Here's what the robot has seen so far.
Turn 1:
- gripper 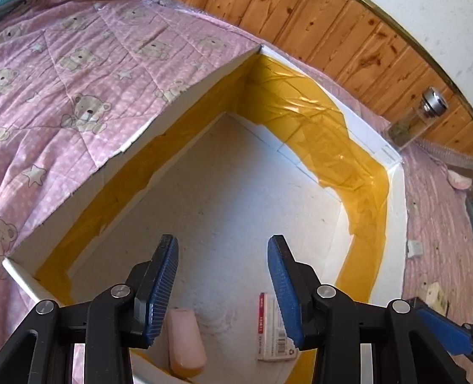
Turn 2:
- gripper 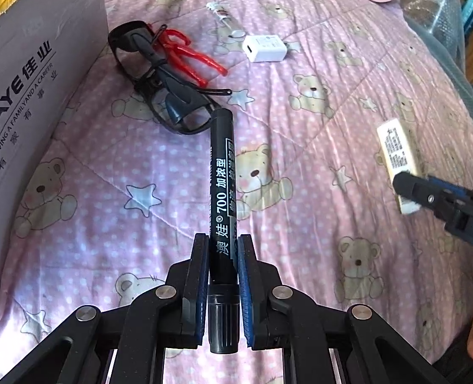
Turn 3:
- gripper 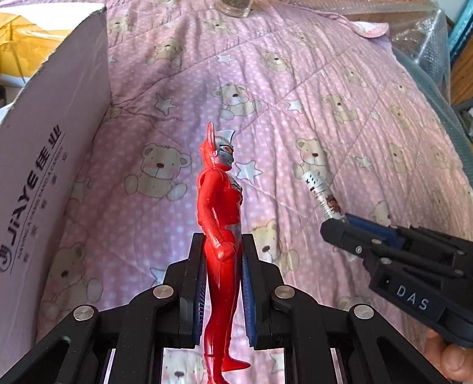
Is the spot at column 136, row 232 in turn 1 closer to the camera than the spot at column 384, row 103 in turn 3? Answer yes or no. Yes
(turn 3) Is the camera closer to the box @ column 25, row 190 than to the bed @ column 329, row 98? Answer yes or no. Yes
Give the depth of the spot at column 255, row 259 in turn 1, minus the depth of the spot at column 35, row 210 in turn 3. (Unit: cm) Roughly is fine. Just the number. 13
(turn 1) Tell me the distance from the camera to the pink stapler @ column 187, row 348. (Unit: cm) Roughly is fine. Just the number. 17
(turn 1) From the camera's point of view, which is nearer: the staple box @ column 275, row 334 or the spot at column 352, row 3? staple box @ column 275, row 334
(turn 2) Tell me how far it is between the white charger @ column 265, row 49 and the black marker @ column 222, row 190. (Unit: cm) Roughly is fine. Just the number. 21
